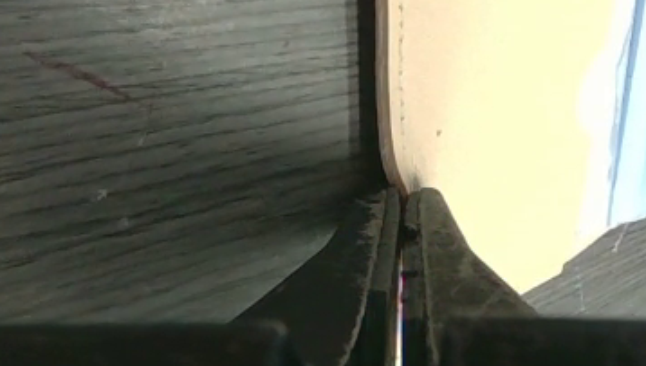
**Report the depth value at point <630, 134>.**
18.9 cm.

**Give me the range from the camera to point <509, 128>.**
15.8 cm.

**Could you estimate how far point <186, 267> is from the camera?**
13.1 cm.

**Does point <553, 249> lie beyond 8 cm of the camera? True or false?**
True.

